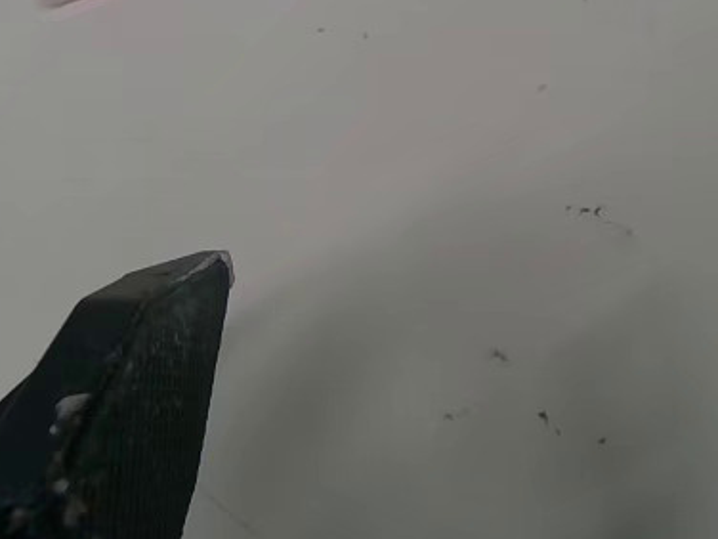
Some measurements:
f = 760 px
Relative to the camera, the surface at (48, 388) sits at a depth of 7 centimetres.
Relative to the camera, the surface at (476, 331) sits at a depth of 16 centimetres.
Relative to the camera, the surface at (170, 513) sits at a depth of 8 centimetres.
